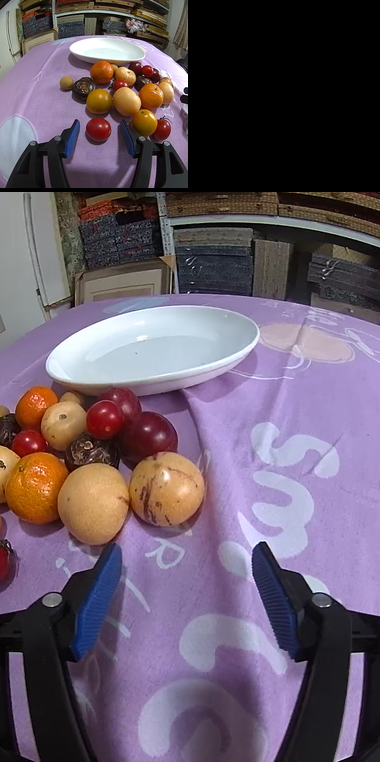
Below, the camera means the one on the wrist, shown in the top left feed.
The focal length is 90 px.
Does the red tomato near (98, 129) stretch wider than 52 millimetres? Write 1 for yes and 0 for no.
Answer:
0
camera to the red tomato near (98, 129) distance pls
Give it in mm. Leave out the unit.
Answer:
95
